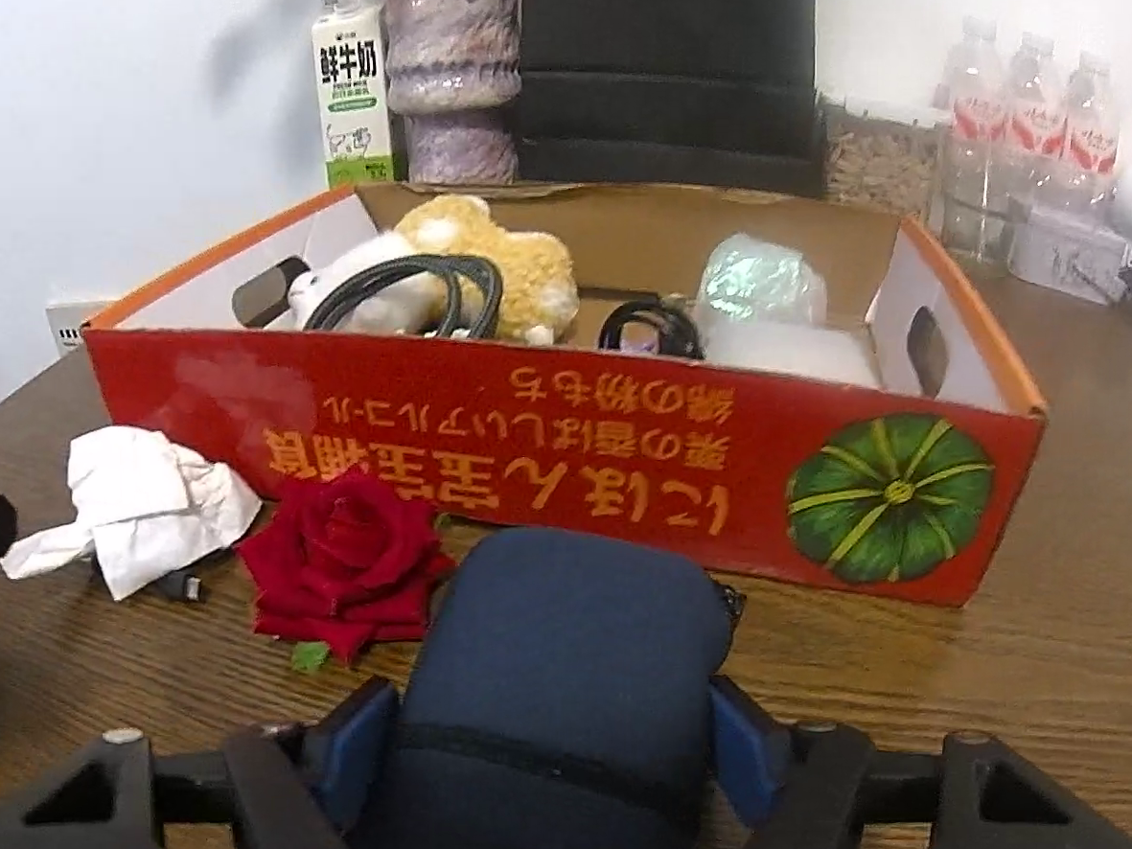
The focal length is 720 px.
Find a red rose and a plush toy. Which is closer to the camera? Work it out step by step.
Red rose: at (342, 564), depth ~ 18.6 cm
Plush toy: at (535, 278), depth ~ 31.6 cm
Depths: 18.6 < 31.6
Answer: red rose
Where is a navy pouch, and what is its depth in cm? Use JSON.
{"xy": [567, 675], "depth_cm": 12.5}
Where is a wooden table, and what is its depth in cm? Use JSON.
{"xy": [1123, 694], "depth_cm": 16.5}
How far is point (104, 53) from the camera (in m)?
0.718
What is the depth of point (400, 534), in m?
0.192
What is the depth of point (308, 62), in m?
0.678
